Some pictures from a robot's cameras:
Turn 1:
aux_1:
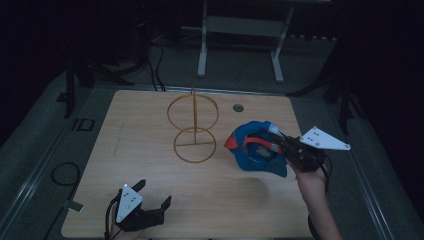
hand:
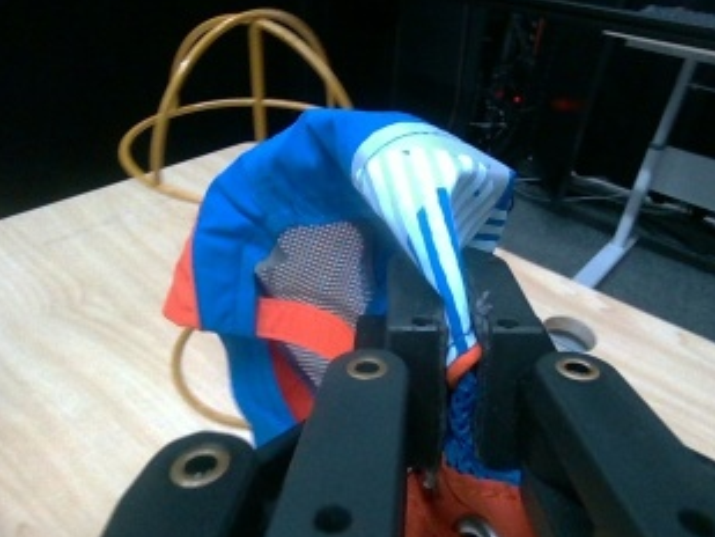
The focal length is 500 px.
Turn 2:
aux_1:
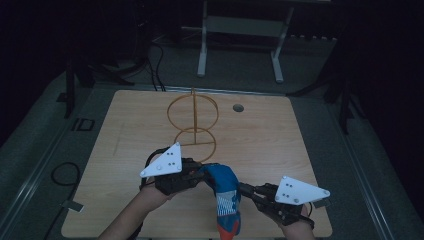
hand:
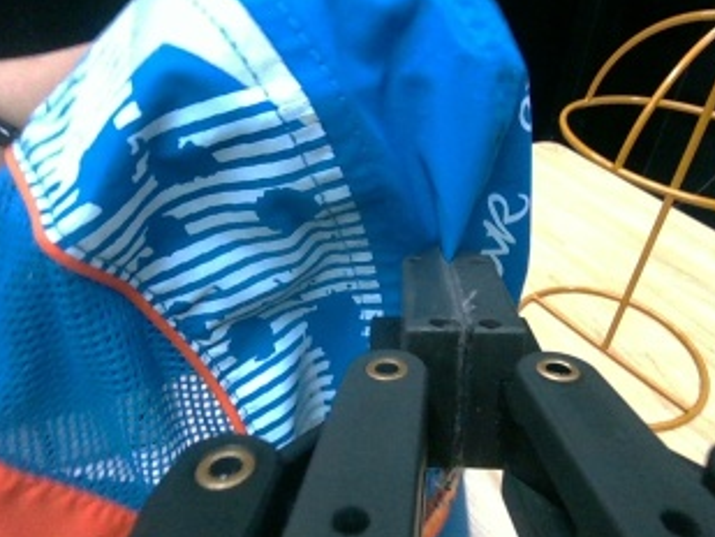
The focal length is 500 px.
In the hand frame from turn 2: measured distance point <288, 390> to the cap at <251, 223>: 46 millimeters
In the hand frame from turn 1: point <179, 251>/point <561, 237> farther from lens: Point <561, 237>
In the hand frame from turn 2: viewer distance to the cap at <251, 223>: 106 millimeters
